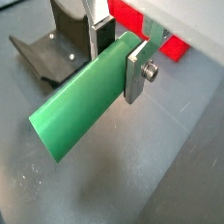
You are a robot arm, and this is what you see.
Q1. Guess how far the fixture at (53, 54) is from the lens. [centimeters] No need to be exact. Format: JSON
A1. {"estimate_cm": 31}

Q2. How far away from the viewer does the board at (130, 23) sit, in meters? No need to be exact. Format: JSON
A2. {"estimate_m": 0.35}

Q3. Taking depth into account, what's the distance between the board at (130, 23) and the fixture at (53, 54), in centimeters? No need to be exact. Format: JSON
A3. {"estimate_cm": 18}

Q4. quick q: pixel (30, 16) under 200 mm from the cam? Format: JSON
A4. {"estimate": false}

